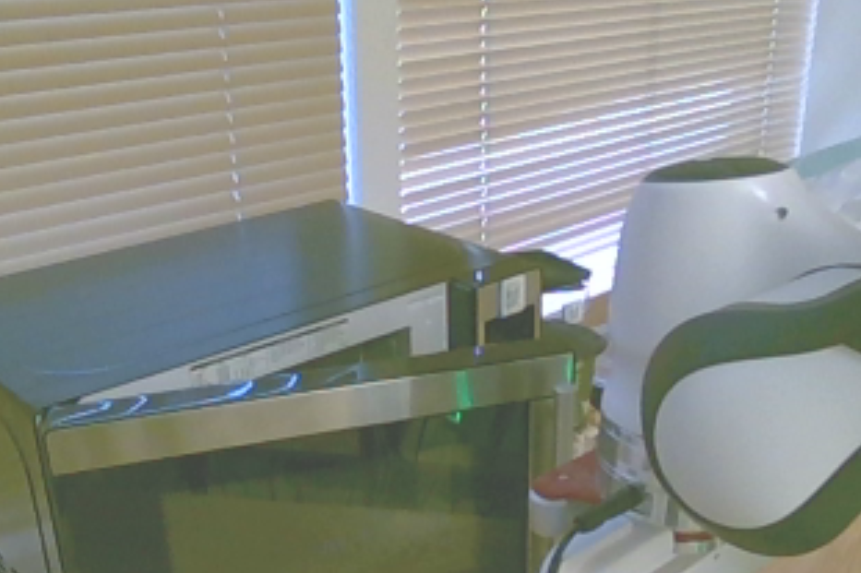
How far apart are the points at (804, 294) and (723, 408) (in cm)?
6.9
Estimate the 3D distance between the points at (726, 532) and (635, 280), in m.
0.144
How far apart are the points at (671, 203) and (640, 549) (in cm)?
16.9
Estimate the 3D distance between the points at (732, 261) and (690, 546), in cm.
15.5
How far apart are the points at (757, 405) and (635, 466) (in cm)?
15.4
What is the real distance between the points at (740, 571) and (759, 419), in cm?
26.0
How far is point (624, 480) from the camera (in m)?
0.555
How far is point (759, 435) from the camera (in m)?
0.398
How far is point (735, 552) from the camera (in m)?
0.621
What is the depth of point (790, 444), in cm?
39.4
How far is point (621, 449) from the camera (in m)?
0.552
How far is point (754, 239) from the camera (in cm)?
49.4
